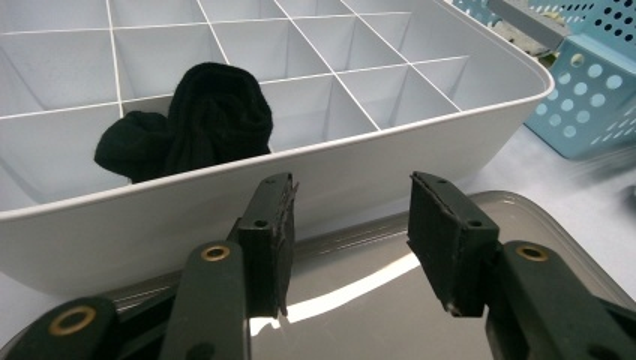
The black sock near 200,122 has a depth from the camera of 14.8 centimeters.
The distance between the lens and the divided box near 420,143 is 16.3 centimeters.
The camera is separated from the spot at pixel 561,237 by 21.1 centimeters.
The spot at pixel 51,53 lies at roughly 20.1 centimeters from the camera.
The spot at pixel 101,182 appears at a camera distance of 19.0 centimeters.
